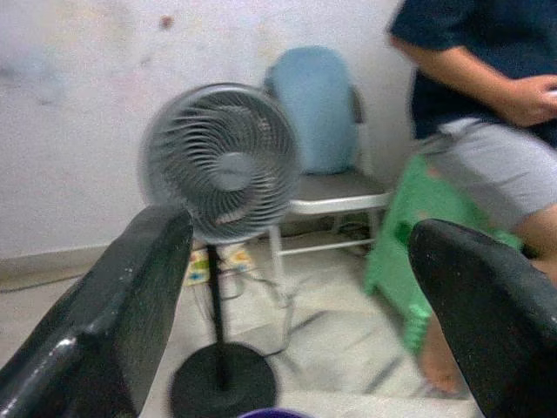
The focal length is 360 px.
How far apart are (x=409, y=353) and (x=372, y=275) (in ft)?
0.900

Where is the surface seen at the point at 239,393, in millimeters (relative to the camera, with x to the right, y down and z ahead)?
(-105, 458, 882)

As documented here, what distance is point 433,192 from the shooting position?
3.174 ft

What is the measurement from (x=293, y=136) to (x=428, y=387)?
807 mm

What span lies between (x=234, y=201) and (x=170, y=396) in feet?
1.903

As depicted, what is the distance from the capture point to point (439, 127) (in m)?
0.847

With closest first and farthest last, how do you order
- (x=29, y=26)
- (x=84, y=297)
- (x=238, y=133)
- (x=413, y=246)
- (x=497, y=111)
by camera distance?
(x=84, y=297) → (x=413, y=246) → (x=238, y=133) → (x=497, y=111) → (x=29, y=26)

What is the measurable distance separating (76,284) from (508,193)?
0.852 metres

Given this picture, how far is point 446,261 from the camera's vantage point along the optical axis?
85 mm

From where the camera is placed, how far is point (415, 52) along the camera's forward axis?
2.664ft

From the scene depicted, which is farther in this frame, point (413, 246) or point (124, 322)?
point (413, 246)

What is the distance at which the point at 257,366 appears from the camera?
3.111 ft

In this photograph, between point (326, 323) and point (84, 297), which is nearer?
point (84, 297)

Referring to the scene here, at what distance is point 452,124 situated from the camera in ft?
2.690

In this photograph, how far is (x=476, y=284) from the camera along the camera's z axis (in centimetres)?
7.3

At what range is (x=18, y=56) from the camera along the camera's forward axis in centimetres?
97.7

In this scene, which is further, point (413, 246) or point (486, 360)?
point (413, 246)

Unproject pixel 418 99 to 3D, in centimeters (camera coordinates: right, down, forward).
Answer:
(35.7, -28.9, 92.1)

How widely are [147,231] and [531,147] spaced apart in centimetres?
88.5

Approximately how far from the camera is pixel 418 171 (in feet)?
3.333

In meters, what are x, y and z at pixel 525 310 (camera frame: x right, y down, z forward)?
(0.041, 0.017, 0.060)

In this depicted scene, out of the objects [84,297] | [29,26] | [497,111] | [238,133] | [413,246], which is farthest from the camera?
[29,26]
